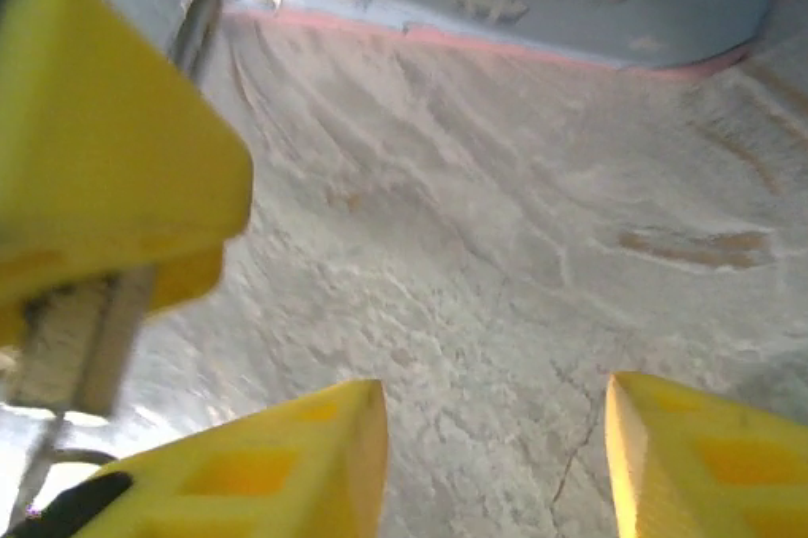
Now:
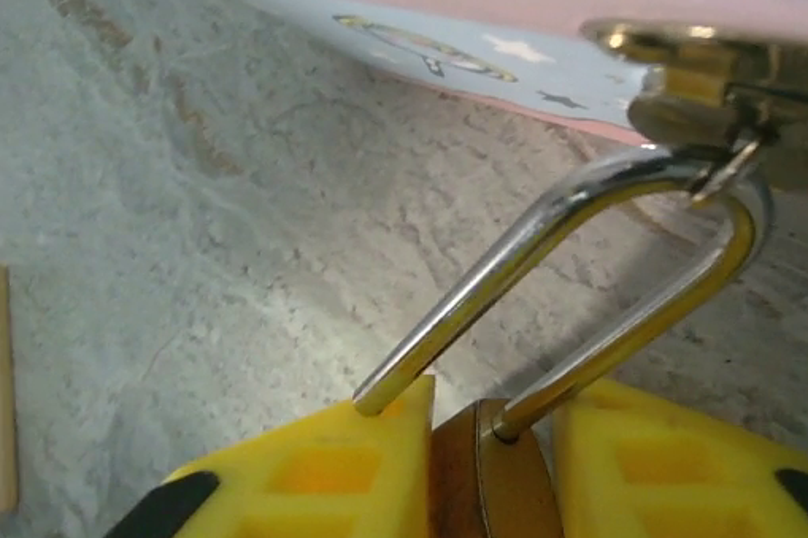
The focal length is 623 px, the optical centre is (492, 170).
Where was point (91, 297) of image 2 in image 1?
hidden
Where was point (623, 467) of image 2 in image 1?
on the gripper
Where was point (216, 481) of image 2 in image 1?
on the gripper
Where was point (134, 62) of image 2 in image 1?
out of view
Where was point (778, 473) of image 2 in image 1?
on the gripper
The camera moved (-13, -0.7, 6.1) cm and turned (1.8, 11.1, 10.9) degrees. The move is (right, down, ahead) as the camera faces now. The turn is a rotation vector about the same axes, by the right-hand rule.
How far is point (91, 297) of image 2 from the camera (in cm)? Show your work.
Match in image 1: hidden, so can't triangulate
Depth by eye ≈ 14.8 cm
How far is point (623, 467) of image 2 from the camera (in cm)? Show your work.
Match in image 1: it moves with the camera, so can't triangulate
Depth by eye ≈ 6.7 cm
